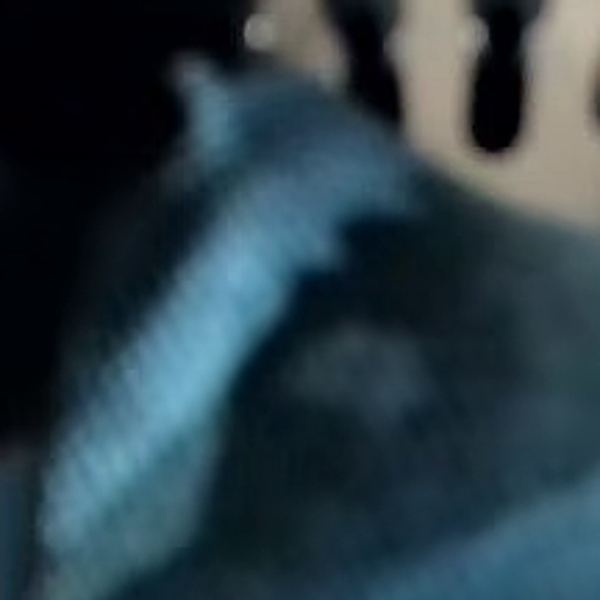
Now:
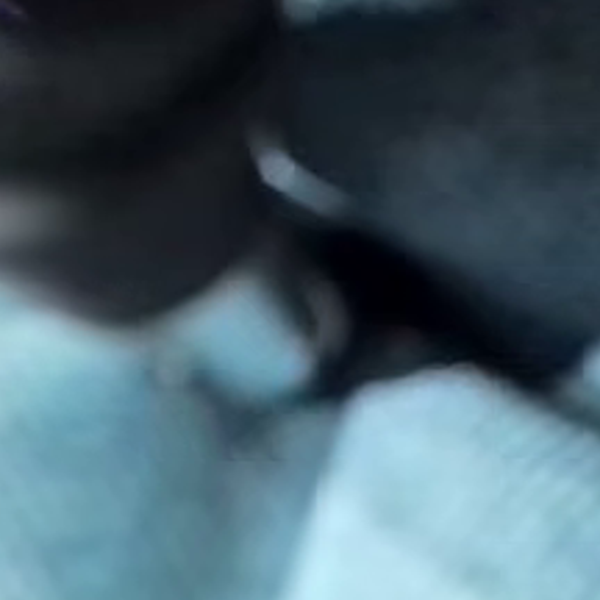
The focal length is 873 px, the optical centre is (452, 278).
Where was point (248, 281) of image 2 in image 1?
moved
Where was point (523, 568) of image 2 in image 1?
out of view
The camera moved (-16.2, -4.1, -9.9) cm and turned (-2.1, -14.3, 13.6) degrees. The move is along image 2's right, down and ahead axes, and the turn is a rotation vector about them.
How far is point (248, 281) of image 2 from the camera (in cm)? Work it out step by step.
Same point in image 1: it moved, so can't triangulate
Depth ~ 7.8 cm
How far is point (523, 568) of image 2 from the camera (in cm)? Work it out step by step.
Same point in image 1: out of view, so can't triangulate
Depth ~ 8.1 cm
